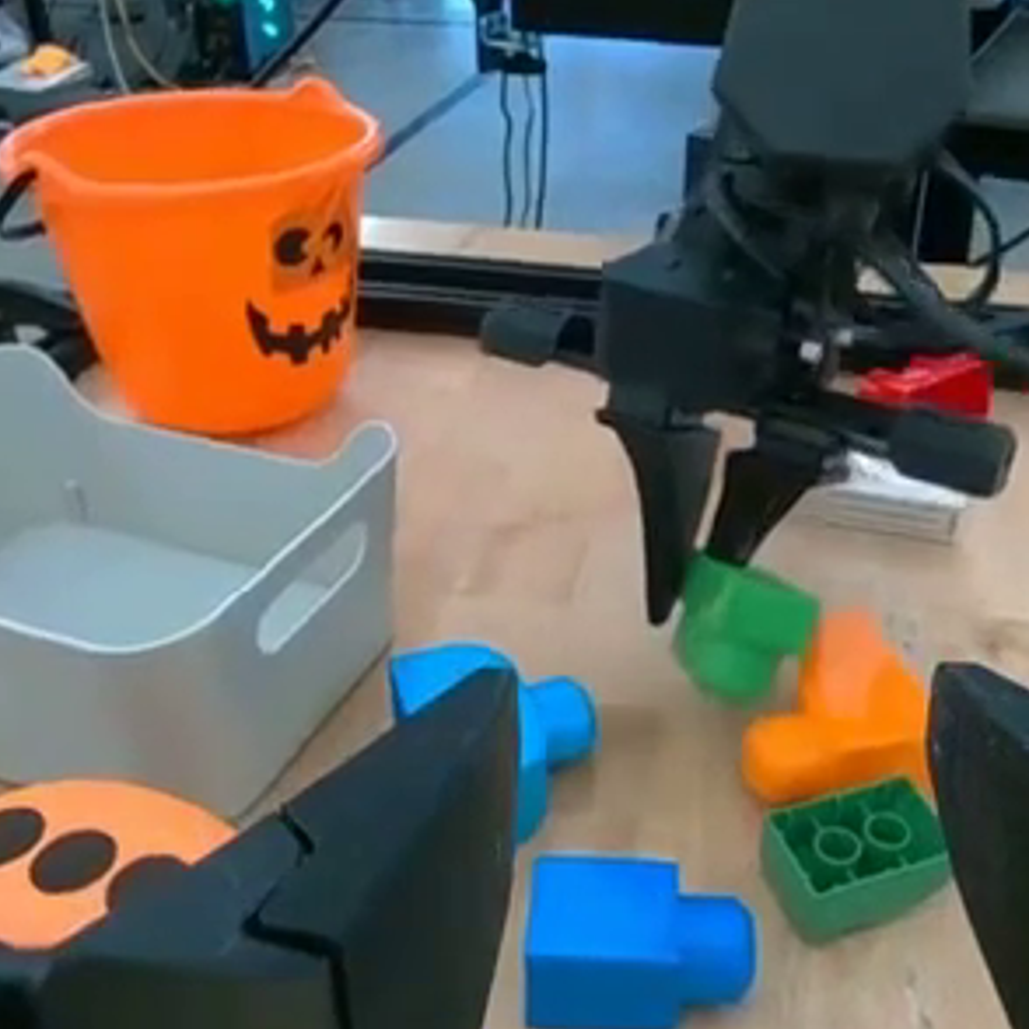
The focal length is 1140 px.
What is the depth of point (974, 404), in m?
0.556
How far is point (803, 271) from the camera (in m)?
0.313
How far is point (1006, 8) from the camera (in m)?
1.000
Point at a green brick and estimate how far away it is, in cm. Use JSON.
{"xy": [855, 859], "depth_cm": 31.5}
